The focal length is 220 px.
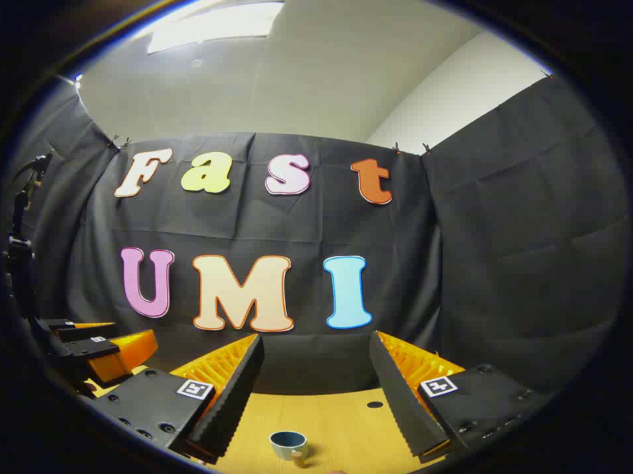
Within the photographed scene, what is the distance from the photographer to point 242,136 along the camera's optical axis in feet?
2.939

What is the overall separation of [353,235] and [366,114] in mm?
1848

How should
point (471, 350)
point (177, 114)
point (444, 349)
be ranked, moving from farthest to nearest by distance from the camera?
point (177, 114) > point (444, 349) > point (471, 350)

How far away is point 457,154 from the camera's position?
33.70 inches

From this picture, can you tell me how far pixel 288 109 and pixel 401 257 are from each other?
6.298 ft

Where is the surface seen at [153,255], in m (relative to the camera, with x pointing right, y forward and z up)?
(-0.632, 0.635, -0.077)

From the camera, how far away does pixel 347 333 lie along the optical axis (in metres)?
0.688

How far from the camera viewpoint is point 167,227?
69.3cm

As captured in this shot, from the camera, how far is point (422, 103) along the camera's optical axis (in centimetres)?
132.8

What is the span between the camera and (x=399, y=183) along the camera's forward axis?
3.317ft

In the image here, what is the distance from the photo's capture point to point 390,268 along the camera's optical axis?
0.816m

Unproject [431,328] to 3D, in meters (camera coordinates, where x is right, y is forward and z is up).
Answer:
(0.488, 0.720, -0.439)

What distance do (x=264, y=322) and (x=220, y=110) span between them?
2.159 metres

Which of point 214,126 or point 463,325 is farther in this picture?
point 214,126

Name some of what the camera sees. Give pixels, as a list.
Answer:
- desktop [344, 421]

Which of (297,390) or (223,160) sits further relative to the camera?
(223,160)

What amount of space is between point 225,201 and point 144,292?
0.542 metres

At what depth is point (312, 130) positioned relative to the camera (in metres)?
2.072
